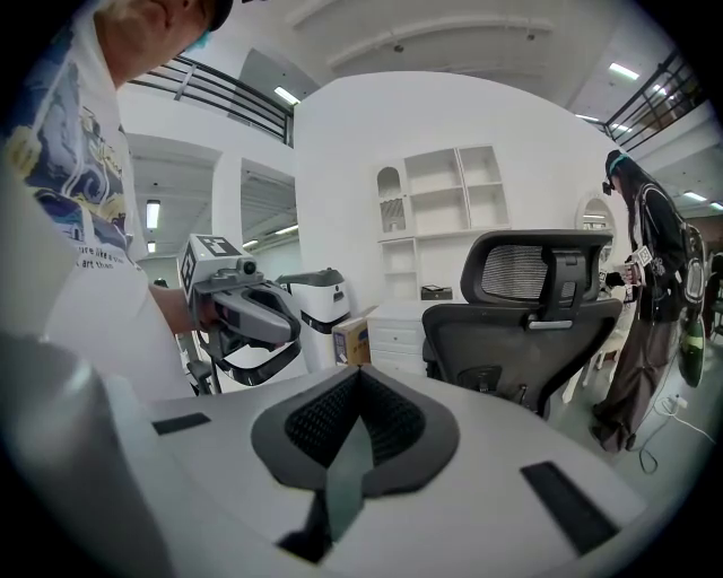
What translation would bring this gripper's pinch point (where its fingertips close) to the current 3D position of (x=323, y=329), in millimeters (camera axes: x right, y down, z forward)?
(-276, 281, 1122)

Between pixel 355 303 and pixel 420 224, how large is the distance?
0.979 metres

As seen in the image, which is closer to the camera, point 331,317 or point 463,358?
point 463,358

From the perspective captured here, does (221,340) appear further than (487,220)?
No

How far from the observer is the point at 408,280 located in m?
1.412

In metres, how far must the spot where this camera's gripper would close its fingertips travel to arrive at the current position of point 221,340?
0.193

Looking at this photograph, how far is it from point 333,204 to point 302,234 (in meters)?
0.558

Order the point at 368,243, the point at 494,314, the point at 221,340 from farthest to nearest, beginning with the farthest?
1. the point at 368,243
2. the point at 494,314
3. the point at 221,340

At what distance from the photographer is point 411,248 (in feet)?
4.458

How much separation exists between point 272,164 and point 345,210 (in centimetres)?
106.2

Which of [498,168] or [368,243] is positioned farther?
[368,243]

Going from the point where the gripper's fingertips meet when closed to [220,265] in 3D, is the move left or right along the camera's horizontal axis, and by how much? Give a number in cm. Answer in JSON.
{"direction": "left", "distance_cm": 17.6}

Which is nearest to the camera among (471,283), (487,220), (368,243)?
(471,283)

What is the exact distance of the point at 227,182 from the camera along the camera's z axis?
1.165m

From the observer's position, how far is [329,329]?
125.3 centimetres

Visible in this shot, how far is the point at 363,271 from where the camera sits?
1642 mm

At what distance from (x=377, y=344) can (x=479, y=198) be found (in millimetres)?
1321

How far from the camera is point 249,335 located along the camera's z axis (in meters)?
0.155

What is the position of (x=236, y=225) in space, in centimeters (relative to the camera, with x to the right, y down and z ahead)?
(-111.5, -52.7, 127.8)

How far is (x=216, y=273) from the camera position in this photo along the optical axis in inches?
7.10

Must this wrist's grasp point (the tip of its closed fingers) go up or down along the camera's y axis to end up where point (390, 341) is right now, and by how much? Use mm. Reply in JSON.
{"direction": "down", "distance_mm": 294}

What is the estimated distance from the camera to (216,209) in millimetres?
1170

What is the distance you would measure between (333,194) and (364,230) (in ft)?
1.797

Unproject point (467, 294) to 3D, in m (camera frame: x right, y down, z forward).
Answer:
(0.228, 0.021, 0.335)

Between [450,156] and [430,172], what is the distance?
21.5 cm

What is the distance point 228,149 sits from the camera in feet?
3.629

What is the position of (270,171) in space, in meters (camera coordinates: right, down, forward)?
(-1.058, -1.317, 1.629)
